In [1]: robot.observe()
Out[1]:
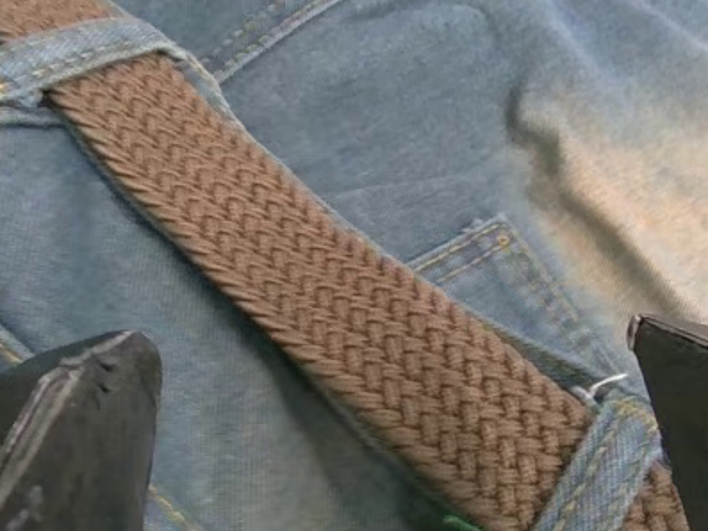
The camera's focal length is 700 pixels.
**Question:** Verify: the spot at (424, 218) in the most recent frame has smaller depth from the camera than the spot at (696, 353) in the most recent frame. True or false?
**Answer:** False

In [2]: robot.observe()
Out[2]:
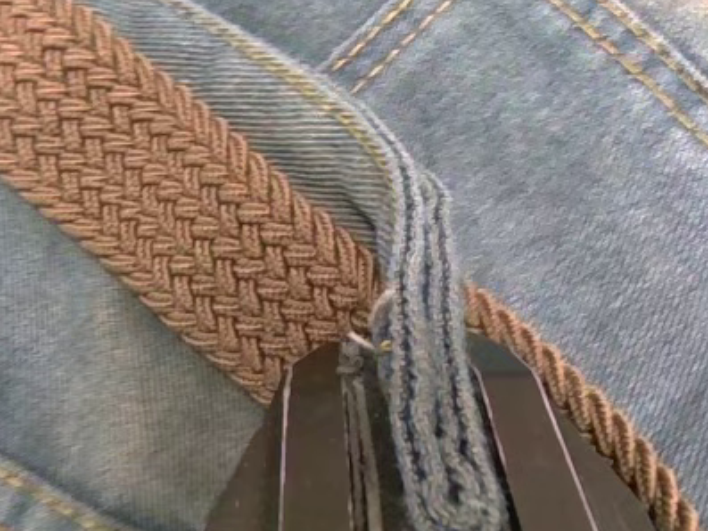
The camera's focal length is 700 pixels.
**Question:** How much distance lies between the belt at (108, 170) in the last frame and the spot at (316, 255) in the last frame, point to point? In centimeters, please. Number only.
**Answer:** 3.5

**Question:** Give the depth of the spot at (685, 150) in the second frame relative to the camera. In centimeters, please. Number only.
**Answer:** 12.2

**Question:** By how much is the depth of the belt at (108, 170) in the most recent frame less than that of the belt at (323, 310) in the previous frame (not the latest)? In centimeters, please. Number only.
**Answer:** 3.5

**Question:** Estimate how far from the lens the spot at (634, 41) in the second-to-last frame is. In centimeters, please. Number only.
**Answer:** 30.1

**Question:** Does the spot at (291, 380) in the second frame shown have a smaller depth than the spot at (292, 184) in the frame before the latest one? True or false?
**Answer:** True

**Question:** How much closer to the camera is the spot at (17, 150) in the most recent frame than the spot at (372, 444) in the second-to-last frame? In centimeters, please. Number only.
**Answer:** 2.6

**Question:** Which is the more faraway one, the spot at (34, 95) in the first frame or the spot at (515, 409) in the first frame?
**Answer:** spot at (34, 95) in the first frame

